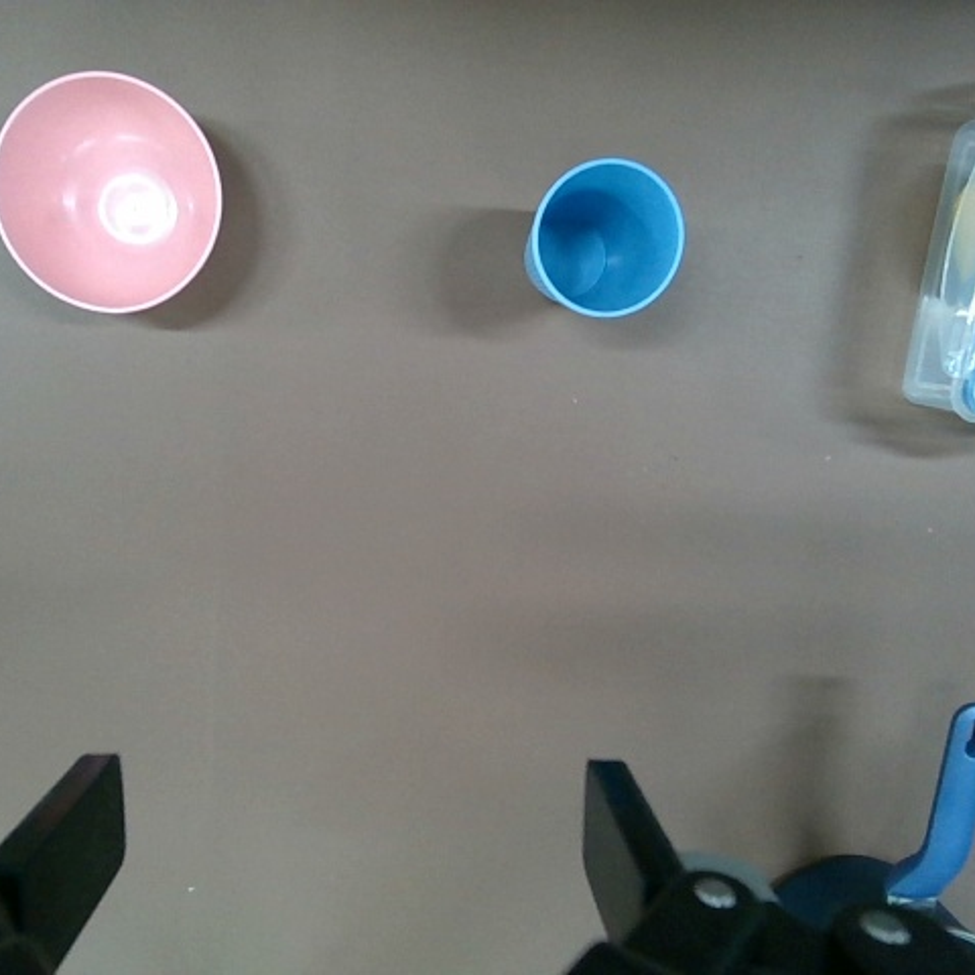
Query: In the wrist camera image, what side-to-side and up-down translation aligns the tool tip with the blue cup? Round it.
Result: right: 0.14 meters, up: 0.18 meters
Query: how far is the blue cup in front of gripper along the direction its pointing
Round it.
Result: 0.37 meters
